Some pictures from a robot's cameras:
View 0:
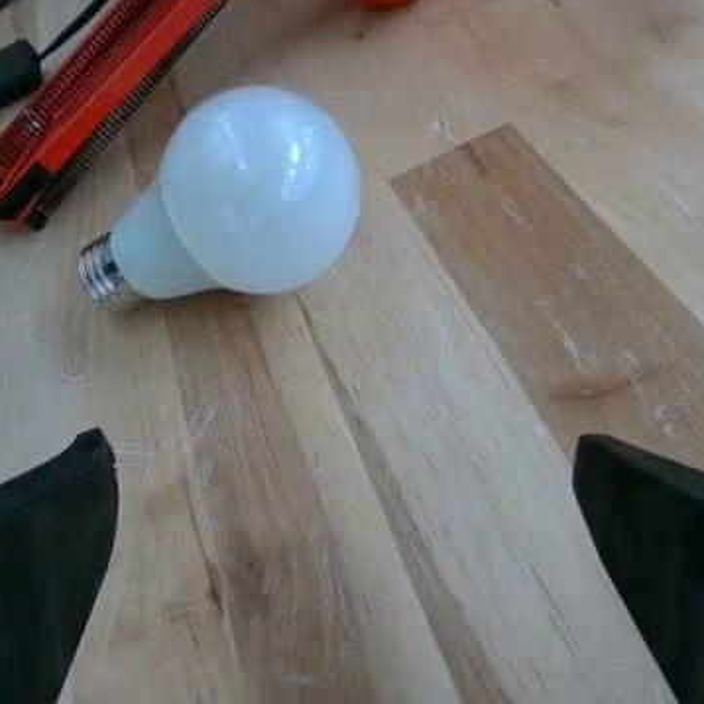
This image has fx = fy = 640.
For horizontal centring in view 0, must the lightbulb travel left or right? right
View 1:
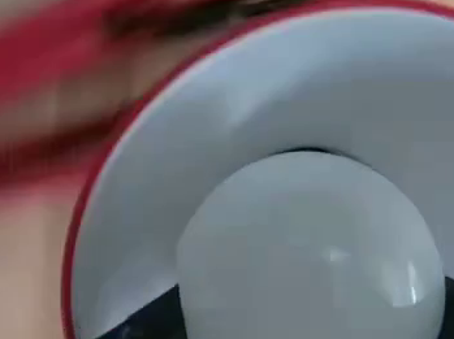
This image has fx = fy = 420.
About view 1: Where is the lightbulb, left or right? right
